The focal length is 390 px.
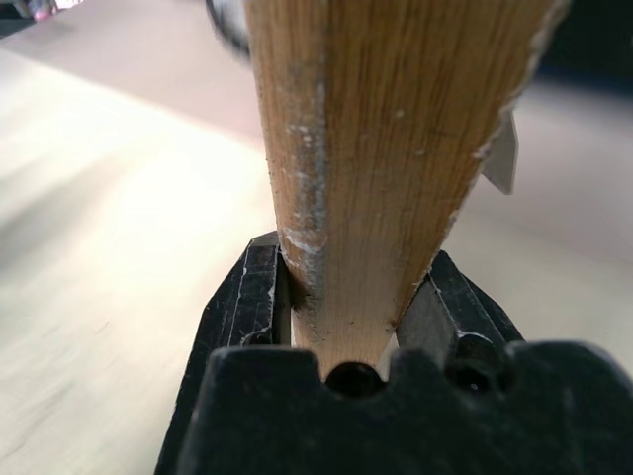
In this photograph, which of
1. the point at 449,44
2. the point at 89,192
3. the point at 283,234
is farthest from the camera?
the point at 89,192

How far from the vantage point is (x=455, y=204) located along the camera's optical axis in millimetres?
60

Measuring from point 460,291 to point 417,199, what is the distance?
0.023m

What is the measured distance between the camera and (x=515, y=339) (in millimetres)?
66

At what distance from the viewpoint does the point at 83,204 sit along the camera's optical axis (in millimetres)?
280

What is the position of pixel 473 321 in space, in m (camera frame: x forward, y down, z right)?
(0.066, 0.014, 0.027)

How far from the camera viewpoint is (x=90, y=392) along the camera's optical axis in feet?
0.599

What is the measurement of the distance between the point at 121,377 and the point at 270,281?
15.1cm

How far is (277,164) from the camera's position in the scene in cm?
6.1

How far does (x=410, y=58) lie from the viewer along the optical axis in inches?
1.98

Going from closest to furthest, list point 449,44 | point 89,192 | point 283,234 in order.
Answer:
point 449,44 < point 283,234 < point 89,192

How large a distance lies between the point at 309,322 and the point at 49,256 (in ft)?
0.769

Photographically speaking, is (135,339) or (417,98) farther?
(135,339)

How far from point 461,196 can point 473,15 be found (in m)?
0.025

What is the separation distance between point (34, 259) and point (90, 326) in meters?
0.084

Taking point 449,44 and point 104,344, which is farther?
point 104,344

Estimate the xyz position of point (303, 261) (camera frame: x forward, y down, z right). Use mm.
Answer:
(71, 4, -1)

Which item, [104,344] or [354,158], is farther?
[104,344]

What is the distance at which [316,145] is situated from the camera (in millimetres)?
60

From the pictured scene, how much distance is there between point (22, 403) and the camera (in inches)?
7.32

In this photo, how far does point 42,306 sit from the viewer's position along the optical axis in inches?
8.85

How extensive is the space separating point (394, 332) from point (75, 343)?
183 millimetres

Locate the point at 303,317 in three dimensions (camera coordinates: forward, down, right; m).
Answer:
(0.088, 0.018, -0.002)
